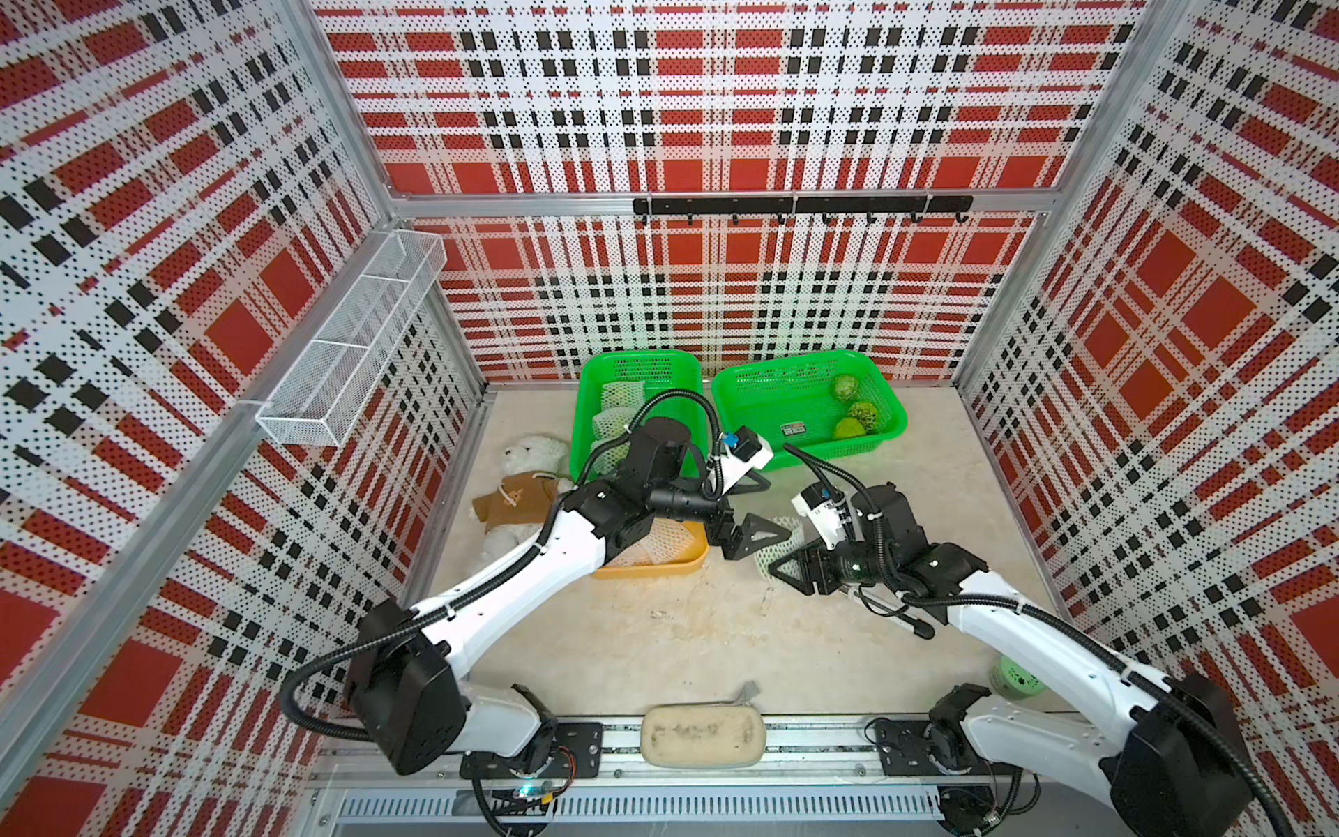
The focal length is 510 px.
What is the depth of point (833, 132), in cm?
84.0
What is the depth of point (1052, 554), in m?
0.97
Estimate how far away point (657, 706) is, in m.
0.79
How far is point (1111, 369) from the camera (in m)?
0.83
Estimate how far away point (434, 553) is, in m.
0.98
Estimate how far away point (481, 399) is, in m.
1.25
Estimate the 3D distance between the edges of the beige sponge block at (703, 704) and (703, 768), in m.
0.08
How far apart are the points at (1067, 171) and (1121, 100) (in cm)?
11.3
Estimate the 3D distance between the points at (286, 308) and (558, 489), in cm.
47.4
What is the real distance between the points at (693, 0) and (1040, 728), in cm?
100.6
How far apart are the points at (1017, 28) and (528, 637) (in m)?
1.20
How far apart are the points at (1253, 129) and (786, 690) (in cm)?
95.5
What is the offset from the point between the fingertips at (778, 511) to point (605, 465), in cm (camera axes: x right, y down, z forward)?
-22.0, -6.7, -7.6
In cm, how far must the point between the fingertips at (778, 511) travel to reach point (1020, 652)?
30.2
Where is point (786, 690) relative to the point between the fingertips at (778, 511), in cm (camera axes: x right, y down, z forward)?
3.0, 30.0, 11.4
